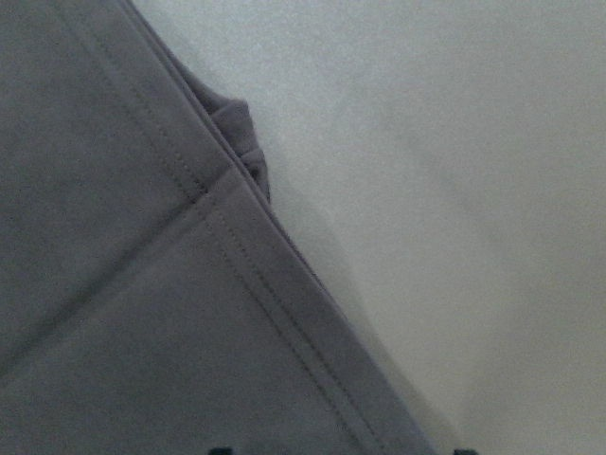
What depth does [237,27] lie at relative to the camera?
0.17 meters

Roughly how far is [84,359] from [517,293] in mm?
155

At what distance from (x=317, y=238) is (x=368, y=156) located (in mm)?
36

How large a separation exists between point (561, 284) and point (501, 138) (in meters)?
0.06

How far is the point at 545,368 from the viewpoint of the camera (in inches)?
6.01

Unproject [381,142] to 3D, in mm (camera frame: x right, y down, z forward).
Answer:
(28, -31, 162)

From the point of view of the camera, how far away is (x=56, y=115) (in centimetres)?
16.3

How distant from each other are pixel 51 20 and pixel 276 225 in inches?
4.62

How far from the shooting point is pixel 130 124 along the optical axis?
162 mm

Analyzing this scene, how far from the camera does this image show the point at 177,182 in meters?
0.16

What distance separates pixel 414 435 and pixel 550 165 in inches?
4.23

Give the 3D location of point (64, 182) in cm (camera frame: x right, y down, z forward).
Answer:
(-8.8, -1.6, 16.1)

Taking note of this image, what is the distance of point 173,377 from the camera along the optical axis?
15.3cm

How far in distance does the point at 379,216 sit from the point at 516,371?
0.07m

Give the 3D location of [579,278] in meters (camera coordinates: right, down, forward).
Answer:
(0.098, 0.018, 0.155)

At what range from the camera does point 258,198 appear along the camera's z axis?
6.32 inches

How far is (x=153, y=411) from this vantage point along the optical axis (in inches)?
5.99

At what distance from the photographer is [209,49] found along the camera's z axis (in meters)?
0.17
